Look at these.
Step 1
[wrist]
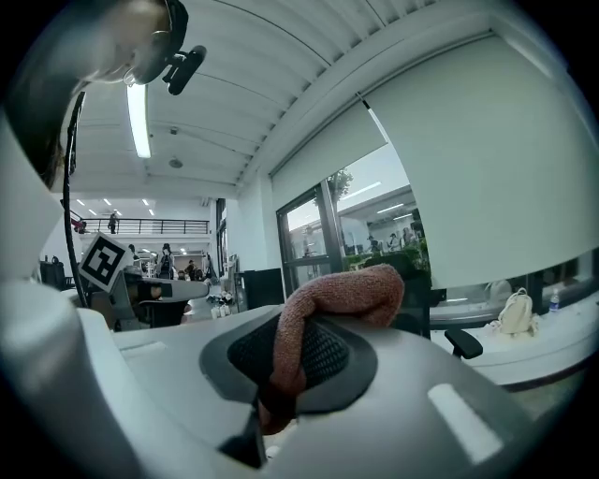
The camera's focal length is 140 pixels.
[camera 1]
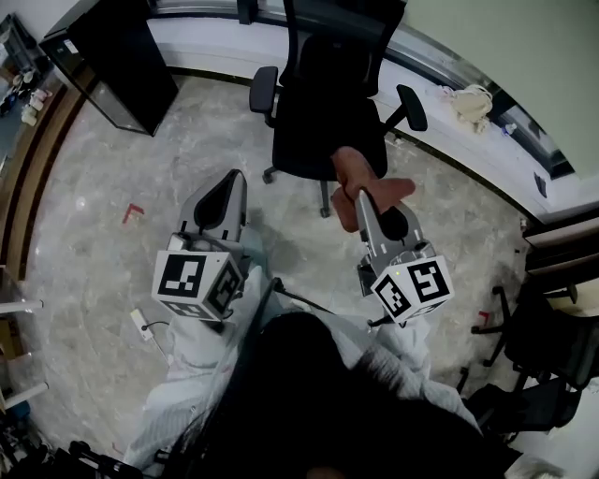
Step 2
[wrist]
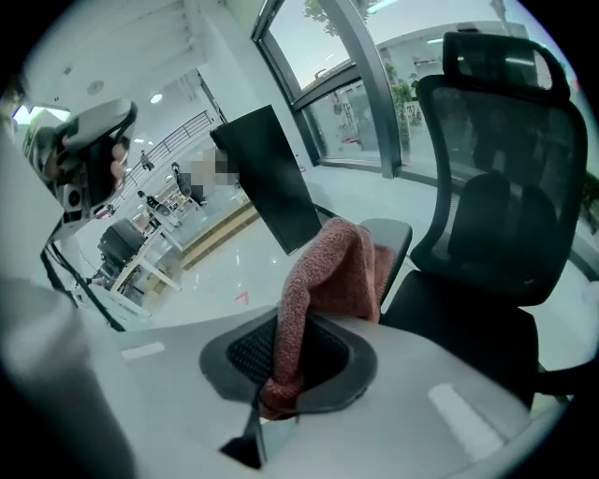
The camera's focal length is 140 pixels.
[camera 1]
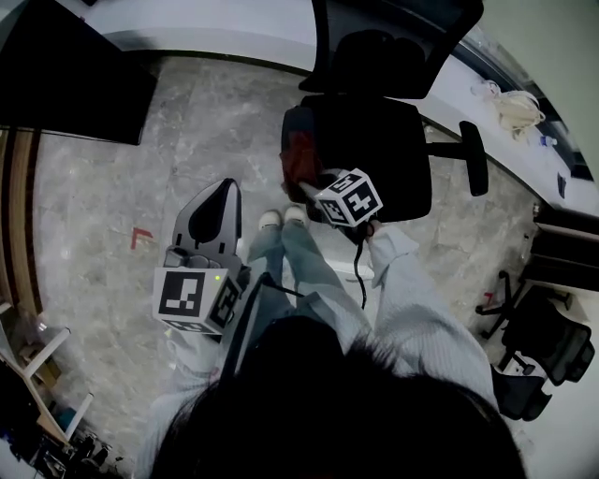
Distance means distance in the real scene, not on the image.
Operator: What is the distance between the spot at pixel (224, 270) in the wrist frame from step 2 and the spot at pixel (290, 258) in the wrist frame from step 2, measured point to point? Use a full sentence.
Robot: The actual distance between the spot at pixel (224, 270) in the wrist frame from step 2 and the spot at pixel (290, 258) in the wrist frame from step 2 is close to 2.7 feet.
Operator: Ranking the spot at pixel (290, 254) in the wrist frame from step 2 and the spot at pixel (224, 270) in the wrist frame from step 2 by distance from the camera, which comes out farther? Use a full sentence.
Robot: Between the spot at pixel (290, 254) in the wrist frame from step 2 and the spot at pixel (224, 270) in the wrist frame from step 2, the more distant from the lens is the spot at pixel (224, 270) in the wrist frame from step 2.
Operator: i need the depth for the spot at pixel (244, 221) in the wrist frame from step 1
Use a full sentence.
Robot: From where the picture was taken, the spot at pixel (244, 221) in the wrist frame from step 1 is about 8.7 feet away.
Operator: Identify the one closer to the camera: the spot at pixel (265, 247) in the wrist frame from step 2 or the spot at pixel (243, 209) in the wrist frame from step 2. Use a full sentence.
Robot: Comparing the spot at pixel (265, 247) in the wrist frame from step 2 with the spot at pixel (243, 209) in the wrist frame from step 2, the nearer to the camera is the spot at pixel (265, 247) in the wrist frame from step 2.
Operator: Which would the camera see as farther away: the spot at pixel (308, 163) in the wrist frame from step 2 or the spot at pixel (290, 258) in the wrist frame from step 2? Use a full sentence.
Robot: For the spot at pixel (308, 163) in the wrist frame from step 2 versus the spot at pixel (290, 258) in the wrist frame from step 2, the deeper object is the spot at pixel (308, 163) in the wrist frame from step 2.
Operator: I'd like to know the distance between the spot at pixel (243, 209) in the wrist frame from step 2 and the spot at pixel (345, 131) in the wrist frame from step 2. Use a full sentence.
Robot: distance from the spot at pixel (243, 209) in the wrist frame from step 2 to the spot at pixel (345, 131) in the wrist frame from step 2 is roughly 5.9 feet
